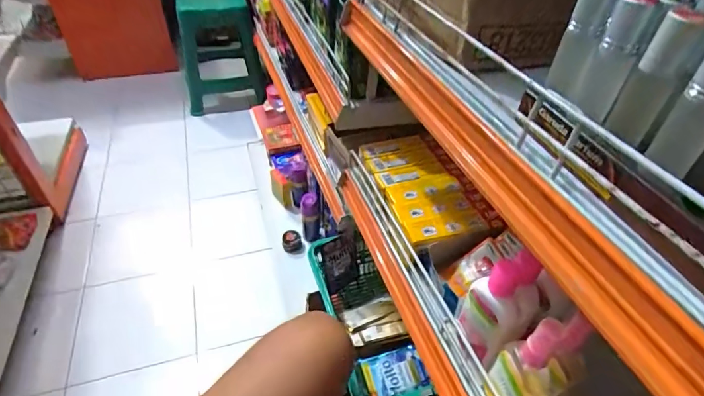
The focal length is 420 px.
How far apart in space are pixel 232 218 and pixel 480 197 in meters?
1.213

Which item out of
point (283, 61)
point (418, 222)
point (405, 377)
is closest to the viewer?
point (418, 222)

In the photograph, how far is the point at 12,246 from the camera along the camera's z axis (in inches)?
46.24

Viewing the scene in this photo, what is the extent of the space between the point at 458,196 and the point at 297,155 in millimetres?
970

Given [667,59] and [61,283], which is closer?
[667,59]

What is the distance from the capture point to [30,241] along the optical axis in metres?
1.182

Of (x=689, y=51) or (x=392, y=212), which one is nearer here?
(x=689, y=51)

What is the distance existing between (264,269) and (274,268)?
0.136ft

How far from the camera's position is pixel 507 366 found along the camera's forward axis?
1.114ft

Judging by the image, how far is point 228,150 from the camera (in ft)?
5.668

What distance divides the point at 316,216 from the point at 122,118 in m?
1.090

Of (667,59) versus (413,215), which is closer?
(667,59)

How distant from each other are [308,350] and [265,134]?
1206 millimetres

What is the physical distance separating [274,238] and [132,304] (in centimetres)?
47.9

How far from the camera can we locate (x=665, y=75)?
0.646 feet

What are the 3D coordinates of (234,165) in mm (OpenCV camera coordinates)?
(-480, -131, 1705)

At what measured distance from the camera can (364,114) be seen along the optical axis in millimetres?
606

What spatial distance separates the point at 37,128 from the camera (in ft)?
5.372

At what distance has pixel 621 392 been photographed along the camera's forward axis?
1.174ft

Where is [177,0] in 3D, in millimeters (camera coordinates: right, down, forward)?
(-790, -892, 1890)

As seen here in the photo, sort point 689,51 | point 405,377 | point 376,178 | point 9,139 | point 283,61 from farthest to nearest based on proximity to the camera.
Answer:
point 9,139, point 283,61, point 405,377, point 376,178, point 689,51

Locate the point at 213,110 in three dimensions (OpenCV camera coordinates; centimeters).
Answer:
(-64.4, -40.7, 193.9)

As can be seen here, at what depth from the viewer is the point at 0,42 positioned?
1.328 meters
